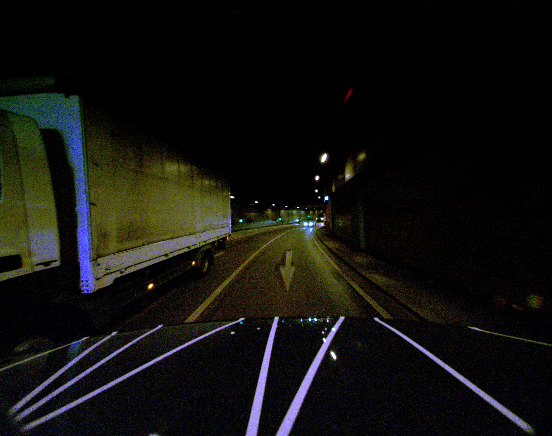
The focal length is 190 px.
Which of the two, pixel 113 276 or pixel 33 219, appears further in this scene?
pixel 113 276

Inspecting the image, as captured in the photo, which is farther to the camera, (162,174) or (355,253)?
(355,253)

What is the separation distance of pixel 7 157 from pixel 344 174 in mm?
11454

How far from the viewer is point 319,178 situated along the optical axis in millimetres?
16452

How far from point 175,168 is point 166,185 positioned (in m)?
0.50

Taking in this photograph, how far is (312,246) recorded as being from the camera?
1134 centimetres

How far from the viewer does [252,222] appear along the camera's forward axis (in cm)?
3332

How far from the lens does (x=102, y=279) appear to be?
221cm

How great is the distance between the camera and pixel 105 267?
2.23m

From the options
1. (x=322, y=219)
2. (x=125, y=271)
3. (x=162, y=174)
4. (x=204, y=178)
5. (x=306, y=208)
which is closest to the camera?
(x=125, y=271)

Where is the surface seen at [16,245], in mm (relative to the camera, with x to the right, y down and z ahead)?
(-2194, 213, 1633)

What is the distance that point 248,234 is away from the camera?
20019mm

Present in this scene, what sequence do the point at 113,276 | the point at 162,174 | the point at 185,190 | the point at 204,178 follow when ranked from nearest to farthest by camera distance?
the point at 113,276
the point at 162,174
the point at 185,190
the point at 204,178

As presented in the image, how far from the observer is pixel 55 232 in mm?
1926

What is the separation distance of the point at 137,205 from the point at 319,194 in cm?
2896

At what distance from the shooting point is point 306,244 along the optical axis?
1254 cm

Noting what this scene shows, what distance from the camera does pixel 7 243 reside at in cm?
158

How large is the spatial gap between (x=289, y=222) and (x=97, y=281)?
53.6 metres

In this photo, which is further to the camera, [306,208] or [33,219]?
[306,208]

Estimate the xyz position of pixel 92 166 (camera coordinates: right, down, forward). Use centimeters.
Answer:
(-203, -59, 213)

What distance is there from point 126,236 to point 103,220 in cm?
37

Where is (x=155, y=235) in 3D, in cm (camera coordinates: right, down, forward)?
(-196, 24, 311)

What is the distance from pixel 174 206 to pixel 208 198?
1595 mm
